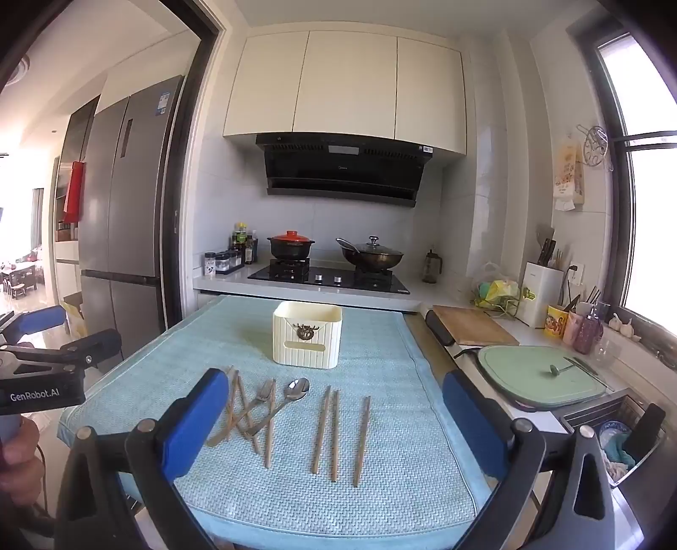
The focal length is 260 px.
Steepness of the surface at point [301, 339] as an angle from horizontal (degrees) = 88
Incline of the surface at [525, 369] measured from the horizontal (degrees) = 1
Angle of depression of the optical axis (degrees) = 11
